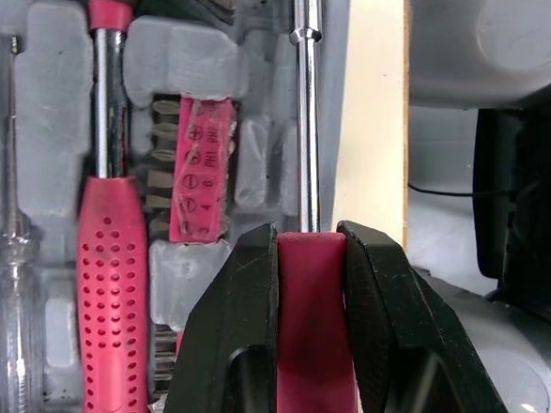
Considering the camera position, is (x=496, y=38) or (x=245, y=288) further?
(x=496, y=38)

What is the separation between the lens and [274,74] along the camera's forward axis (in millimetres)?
124

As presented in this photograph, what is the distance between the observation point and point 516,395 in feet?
0.791

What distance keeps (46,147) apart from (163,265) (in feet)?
0.165

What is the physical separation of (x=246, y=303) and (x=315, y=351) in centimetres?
2.8

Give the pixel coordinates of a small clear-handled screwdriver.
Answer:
(15, 293)

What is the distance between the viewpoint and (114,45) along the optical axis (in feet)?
0.364

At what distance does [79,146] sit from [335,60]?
0.279 ft

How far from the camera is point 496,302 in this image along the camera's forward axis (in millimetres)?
281

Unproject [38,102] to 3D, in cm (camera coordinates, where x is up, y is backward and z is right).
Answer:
(3.1, -10.9, -7.0)

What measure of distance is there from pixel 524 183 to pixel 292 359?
250 mm

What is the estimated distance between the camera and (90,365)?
0.121m

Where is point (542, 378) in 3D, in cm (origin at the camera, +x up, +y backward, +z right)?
(-11.0, -23.4, 17.0)

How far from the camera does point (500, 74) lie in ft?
0.769

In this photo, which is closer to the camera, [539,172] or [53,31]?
[53,31]

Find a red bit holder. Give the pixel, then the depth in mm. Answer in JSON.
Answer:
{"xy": [204, 169], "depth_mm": 118}

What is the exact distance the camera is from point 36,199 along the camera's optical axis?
112 millimetres

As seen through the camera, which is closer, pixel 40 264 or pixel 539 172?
pixel 40 264

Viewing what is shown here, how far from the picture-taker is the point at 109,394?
0.122 metres
